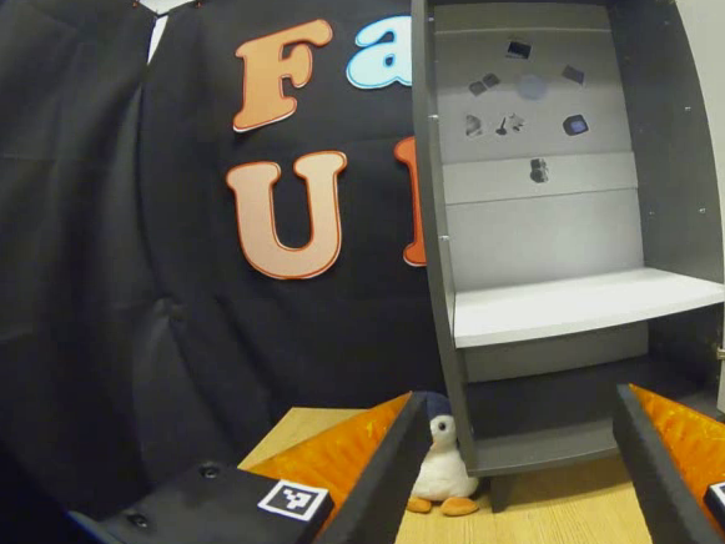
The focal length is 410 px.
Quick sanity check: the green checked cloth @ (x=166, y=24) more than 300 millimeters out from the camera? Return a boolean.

green checked cloth not found

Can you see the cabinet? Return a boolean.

true

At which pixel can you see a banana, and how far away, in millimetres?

no banana in view

